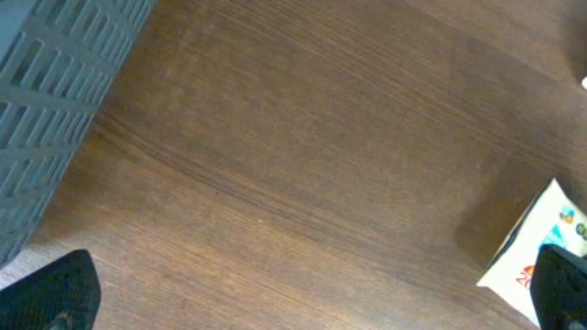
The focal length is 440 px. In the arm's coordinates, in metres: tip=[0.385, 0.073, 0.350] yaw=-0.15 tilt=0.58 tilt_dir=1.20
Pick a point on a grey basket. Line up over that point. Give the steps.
Grey basket: at (0, 62)
Going straight down, the gripper lands at: (268, 186)
Error right in the picture ≈ -0.135 m
Error up in the picture ≈ 0.070 m
Picture right, in the arm's axes = (cos(yaw), sin(yaw)) = (cos(-0.15), sin(-0.15)) = (0.989, -0.149)
Picture up, in the arm's axes = (-sin(yaw), cos(yaw)) = (0.149, 0.989)
Move = error right * picture right + error up * picture up = -0.135 * (0.989, -0.149) + 0.070 * (0.149, 0.989) = (-0.123, 0.089) m
Target = tip + move = (0.385, 0.073) + (-0.123, 0.089) = (0.262, 0.162) m
Distance to move = sqrt((-0.123)^2 + 0.089^2) = 0.152 m
Already lined up (within 0.02 m)? 0.152 >= 0.02, so no
